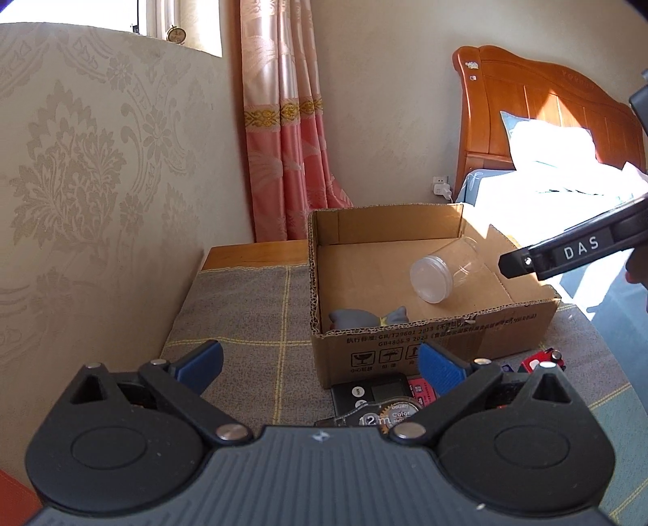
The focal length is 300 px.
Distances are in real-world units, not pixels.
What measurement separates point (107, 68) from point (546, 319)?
1.691ft

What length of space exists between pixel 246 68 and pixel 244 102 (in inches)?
4.04

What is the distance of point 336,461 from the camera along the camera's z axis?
0.050 metres

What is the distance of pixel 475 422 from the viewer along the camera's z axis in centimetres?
5.6

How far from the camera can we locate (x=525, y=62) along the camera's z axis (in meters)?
0.993

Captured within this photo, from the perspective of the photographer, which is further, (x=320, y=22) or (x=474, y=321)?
(x=320, y=22)

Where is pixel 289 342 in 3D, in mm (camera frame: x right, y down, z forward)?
(-35, 78, 326)

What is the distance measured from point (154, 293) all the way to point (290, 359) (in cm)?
18.2

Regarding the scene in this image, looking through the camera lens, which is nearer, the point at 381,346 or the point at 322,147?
the point at 381,346

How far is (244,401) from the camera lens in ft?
0.861

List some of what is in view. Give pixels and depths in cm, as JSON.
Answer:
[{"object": "correction tape", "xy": [387, 413], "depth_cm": 21.5}]

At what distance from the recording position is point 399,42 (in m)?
1.069

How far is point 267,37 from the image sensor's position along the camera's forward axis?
604 mm

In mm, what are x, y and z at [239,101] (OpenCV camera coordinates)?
(-232, -488, 746)

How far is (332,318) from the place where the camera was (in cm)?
28.7

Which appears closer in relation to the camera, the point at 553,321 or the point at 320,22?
the point at 553,321

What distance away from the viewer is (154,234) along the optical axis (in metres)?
0.328

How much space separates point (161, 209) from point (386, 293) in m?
0.308
